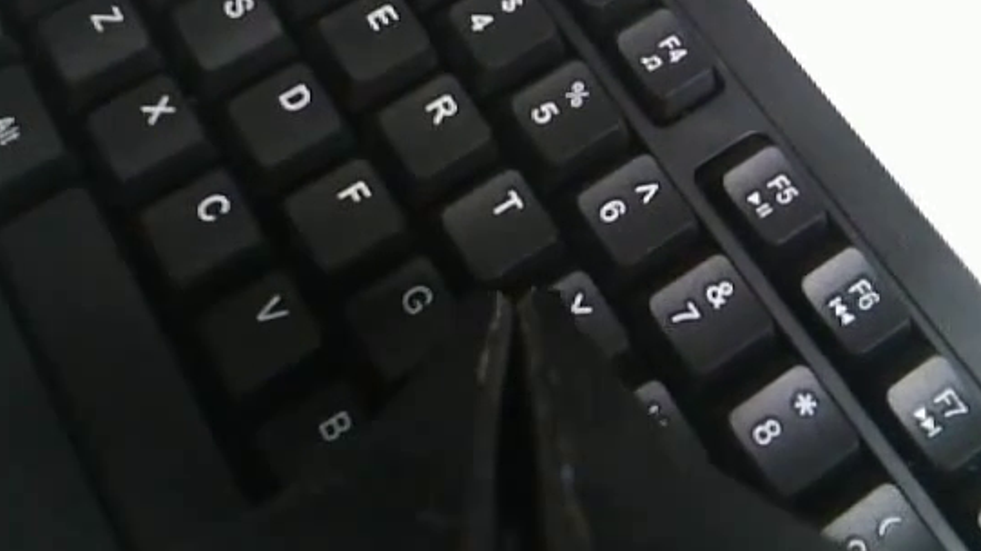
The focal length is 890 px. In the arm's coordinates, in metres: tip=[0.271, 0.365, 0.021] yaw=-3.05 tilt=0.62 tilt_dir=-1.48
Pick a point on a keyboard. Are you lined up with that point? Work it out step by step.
Keyboard: pixel (310, 48)
Going straight down, the gripper lands at: (511, 403)
Offset right in the image: about -0.033 m
Offset up in the image: about 0.055 m
Image right, in the arm's axes = (cos(yaw), sin(yaw)) = (cos(-3.05), sin(-3.05)) = (-0.996, -0.091)
Image up, in the arm's axes = (-sin(yaw), cos(yaw)) = (0.091, -0.996)
Move = offset right * image right + offset up * image up = -0.033 * (-0.996, -0.091) + 0.055 * (0.091, -0.996) = (0.038, -0.052) m
New position = tip + move = (0.271, 0.365) + (0.038, -0.052) = (0.309, 0.313) m
Length of the move = sqrt(0.038^2 + (-0.052)^2) = 0.064 m
Lined up (within 0.02 m)? 0.064 >= 0.02, so no
